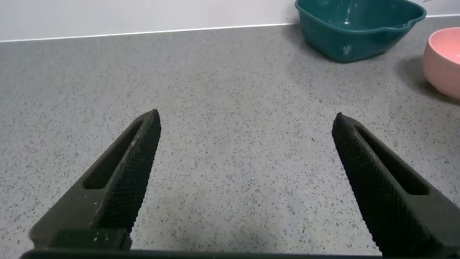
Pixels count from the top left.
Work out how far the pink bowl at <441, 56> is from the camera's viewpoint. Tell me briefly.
Maybe 34.3 cm.

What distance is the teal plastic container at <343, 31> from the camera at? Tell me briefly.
Somewhere near 39.8 cm.

